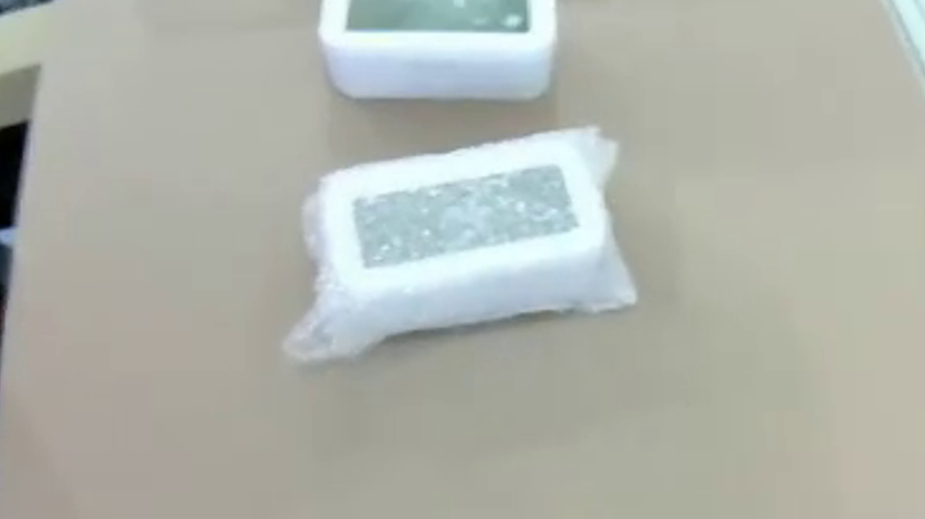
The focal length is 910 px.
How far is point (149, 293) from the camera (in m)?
0.509
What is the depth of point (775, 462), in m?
0.447
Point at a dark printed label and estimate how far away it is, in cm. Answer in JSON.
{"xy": [462, 235], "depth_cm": 44.4}
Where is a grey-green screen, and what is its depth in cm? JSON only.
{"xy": [439, 8], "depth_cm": 50.9}
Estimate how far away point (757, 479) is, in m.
0.444
